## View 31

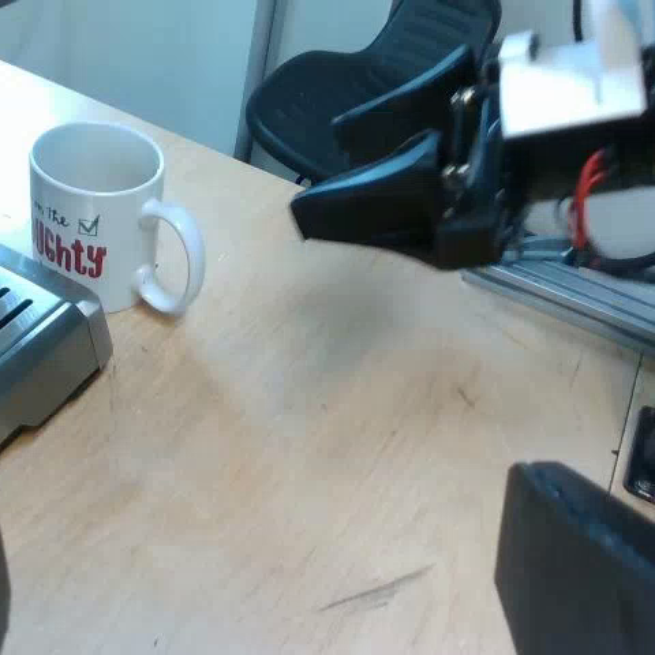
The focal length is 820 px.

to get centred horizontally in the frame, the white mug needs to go right.
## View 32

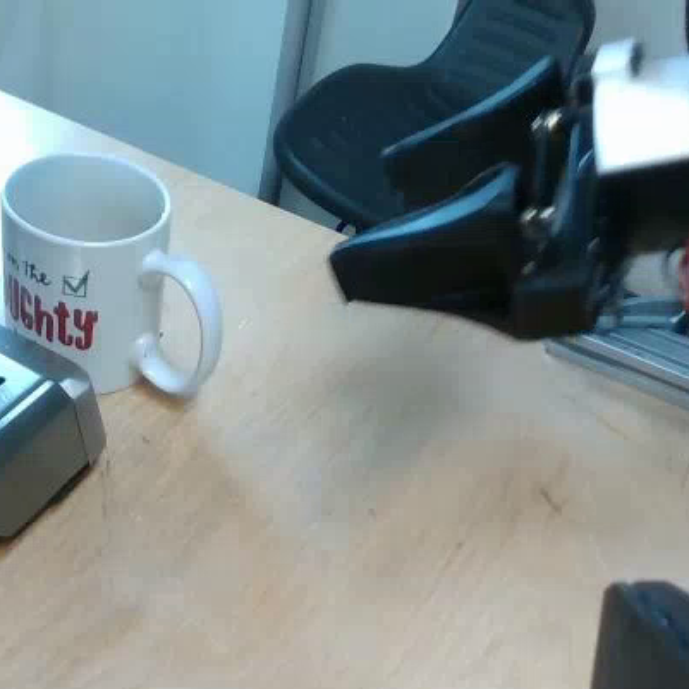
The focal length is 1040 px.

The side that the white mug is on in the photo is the left.
